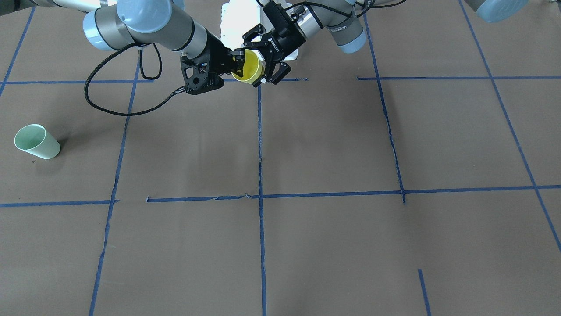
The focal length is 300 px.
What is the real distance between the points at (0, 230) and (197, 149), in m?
0.529
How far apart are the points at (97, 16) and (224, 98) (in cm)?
45.1
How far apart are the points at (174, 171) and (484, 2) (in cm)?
91.3
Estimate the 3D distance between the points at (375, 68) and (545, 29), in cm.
71.7
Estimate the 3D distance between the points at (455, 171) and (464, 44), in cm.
53.3
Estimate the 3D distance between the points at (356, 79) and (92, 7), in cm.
76.0
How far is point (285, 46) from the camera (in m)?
0.719
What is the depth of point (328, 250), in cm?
78.3
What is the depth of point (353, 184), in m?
0.861
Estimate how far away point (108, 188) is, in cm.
82.8
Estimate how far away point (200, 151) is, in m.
0.886
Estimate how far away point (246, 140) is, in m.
0.903
